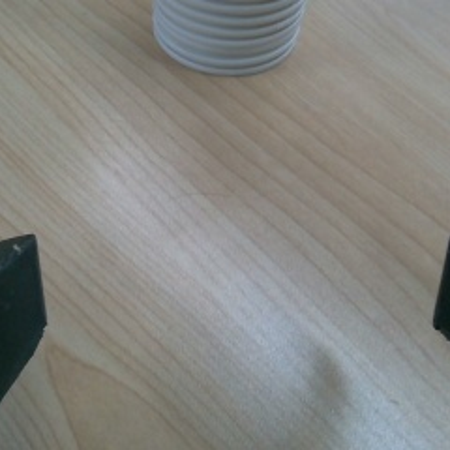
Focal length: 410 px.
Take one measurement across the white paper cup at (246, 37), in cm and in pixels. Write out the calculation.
Actual span ≈ 6.6 cm
Edges: (156, 37), (297, 37)
Apparent span = 297 - 156 = 141 px
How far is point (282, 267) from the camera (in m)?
0.145
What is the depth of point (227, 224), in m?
0.153
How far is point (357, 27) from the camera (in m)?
0.213
